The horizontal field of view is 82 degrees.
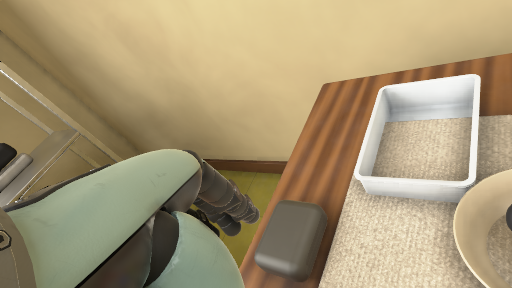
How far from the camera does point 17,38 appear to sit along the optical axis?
181.4cm

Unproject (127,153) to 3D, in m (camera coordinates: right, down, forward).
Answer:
(-1.062, 0.078, 2.422)

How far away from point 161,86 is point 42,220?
157.7 cm

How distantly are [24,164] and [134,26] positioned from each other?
78.5 centimetres

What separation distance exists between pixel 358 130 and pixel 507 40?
47.7 centimetres

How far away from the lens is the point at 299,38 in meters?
0.950

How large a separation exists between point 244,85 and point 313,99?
0.995 feet

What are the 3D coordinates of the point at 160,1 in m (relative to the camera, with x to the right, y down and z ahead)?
(-0.351, -0.524, 1.079)

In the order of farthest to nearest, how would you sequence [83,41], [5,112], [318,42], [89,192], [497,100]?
[5,112] → [83,41] → [318,42] → [497,100] → [89,192]

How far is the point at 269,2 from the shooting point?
0.895m

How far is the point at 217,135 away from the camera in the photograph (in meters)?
1.697

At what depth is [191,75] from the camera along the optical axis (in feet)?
4.436

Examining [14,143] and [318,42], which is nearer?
[318,42]

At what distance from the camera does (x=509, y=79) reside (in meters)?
0.482

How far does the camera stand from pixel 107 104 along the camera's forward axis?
6.627 ft

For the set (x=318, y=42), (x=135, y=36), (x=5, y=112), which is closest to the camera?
(x=318, y=42)

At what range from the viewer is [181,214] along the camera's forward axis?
92 mm

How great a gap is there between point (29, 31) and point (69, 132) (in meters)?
0.810

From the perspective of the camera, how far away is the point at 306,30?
91.6 cm

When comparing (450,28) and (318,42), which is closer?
(450,28)

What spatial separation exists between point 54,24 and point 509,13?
6.057ft

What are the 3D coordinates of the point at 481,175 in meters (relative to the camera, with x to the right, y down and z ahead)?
(0.301, 0.042, 0.392)

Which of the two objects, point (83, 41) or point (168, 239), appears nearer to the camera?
point (168, 239)
